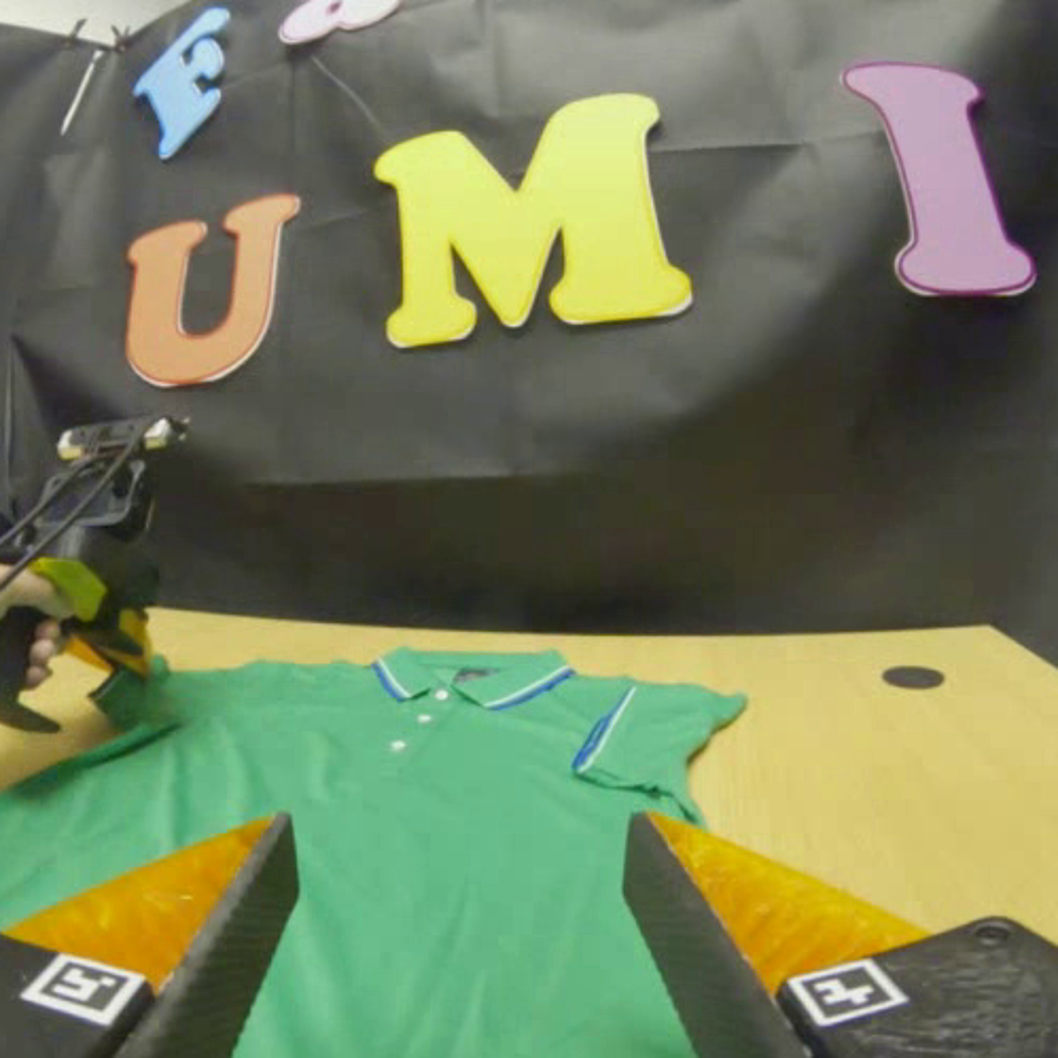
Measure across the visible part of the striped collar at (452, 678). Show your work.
True span ≈ 15.5 cm
Endpoints: (378, 676), (562, 681)
Span in pixels = √((562 - 378)² + (681 - 676)²) = 184 px
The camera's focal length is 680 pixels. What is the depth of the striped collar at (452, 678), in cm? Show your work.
Distance = focal length · true span / span in pixels = 680 · 15.5 / 184 = 57.3 cm
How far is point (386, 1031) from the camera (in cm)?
18.6
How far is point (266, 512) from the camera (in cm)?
83.8
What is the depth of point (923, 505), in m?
0.564
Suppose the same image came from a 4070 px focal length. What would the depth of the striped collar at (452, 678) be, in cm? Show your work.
Distance = focal length · true span / span in pixels = 4070 · 15.5 / 184 = 342.9 cm
